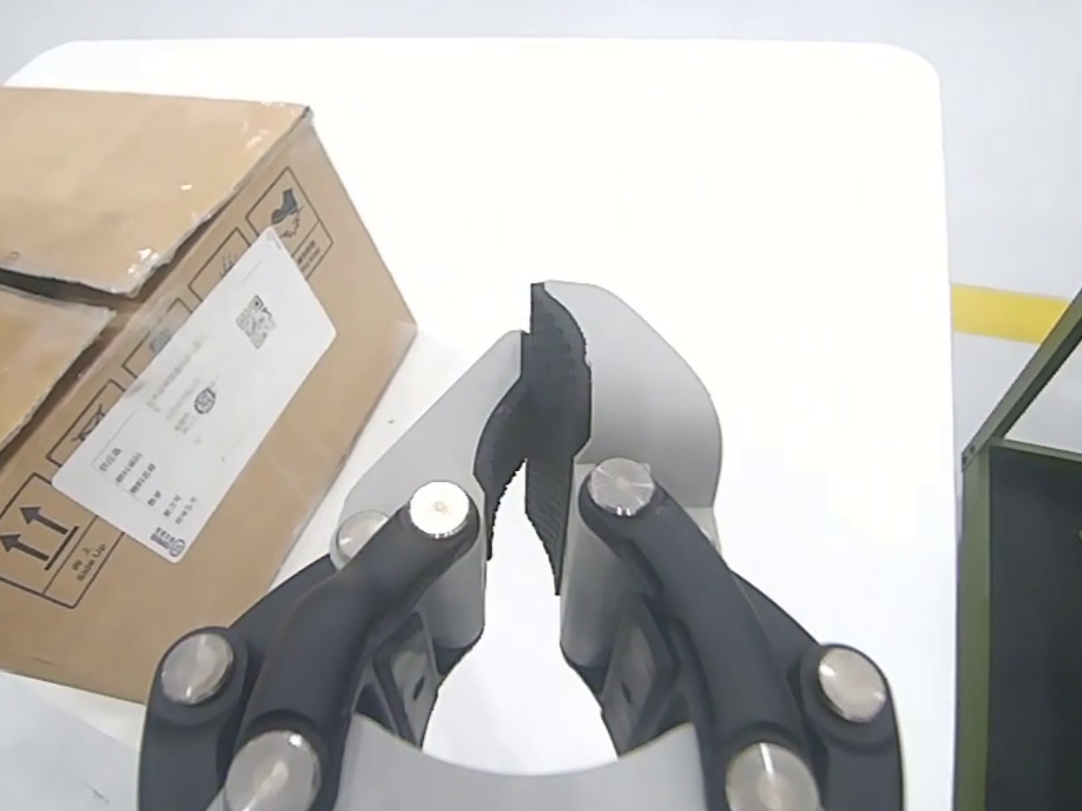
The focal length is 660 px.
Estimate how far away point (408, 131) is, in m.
0.540
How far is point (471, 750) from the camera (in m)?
0.276
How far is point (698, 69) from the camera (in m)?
0.516
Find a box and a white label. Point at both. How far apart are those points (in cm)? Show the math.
Box: pixel (154, 337), depth ≈ 25.1 cm
White label: pixel (159, 464), depth ≈ 26.5 cm
Offset in the image plane ≈ 5.1 cm
Depth offset = 26.5 - 25.1 = 1.4 cm
Straight-line distance = sqrt(offset in the image plane^2 + depth offset^2) = sqrt(5.1^2 + 1.4^2) = 5.3 cm
